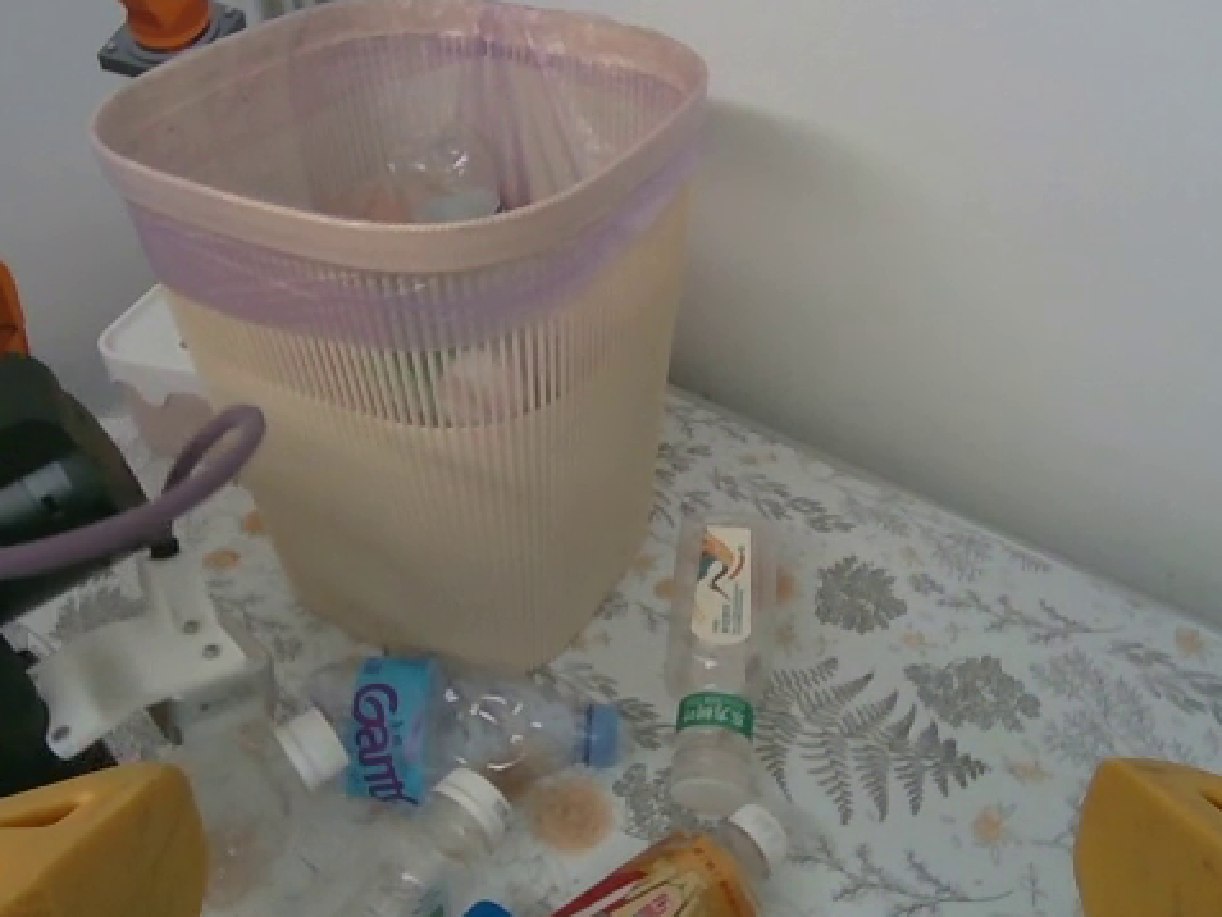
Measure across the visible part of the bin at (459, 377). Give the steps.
Physical span ≈ 24.4 cm
Opposite edges: (168, 287), (668, 359)
Apparent span = √((668 − 168)² + (359 − 287)²) = 505 px
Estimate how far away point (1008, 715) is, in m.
0.563
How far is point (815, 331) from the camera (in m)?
0.750
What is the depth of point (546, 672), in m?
0.583
